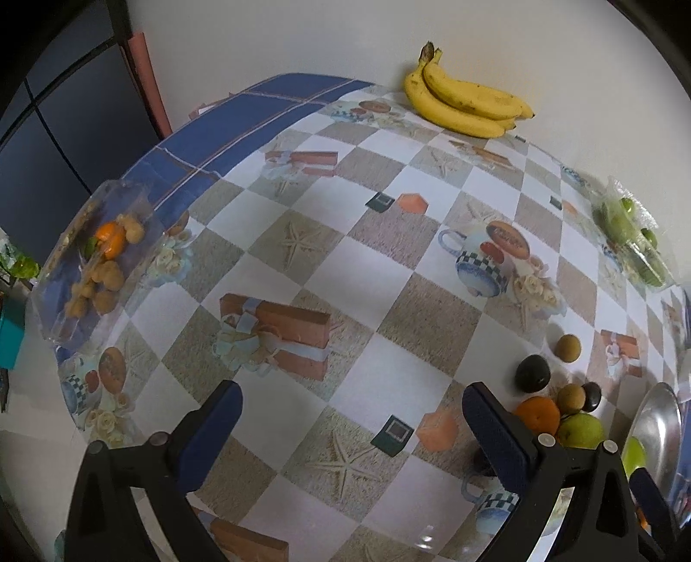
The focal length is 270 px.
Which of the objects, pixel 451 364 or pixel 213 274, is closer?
pixel 451 364

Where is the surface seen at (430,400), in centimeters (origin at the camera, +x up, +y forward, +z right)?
(-6.7, 17.1, 5.6)

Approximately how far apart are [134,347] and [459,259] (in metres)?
0.309

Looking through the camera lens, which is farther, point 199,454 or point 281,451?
point 281,451

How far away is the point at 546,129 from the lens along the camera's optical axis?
287 mm

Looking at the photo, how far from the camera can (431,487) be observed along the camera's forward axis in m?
0.144

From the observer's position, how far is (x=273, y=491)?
14.4 cm

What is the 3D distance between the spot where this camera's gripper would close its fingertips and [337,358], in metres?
0.055

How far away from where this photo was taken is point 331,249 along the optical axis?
22.2 cm

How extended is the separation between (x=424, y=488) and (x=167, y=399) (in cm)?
20.6

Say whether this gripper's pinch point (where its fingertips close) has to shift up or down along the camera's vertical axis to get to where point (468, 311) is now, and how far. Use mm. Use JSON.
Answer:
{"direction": "up", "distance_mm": 29}

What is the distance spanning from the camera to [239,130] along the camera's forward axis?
12.62 inches

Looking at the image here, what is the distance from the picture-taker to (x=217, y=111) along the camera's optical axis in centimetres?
36.9

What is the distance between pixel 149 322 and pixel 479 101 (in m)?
0.489

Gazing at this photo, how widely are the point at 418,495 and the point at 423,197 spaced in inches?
10.29

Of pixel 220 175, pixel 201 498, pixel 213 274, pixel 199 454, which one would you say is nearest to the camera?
pixel 199 454

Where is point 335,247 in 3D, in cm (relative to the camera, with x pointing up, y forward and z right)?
(4.9, 22.3, -1.3)

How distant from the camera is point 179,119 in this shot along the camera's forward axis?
854 mm

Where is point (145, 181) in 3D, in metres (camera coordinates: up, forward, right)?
(0.190, 0.286, -0.316)

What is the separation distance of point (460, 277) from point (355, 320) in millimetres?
97

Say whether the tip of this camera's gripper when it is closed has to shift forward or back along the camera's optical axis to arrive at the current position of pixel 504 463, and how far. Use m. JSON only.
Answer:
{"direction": "back", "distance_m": 0.063}

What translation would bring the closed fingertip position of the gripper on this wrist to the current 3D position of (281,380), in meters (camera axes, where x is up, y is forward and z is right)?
(-0.019, 0.047, -0.048)

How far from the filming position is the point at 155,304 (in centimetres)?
20.2

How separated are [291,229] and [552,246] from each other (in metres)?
0.278

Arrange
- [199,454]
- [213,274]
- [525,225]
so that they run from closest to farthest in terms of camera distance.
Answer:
[199,454] → [213,274] → [525,225]

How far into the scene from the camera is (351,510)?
139 millimetres

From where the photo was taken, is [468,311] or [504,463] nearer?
[504,463]
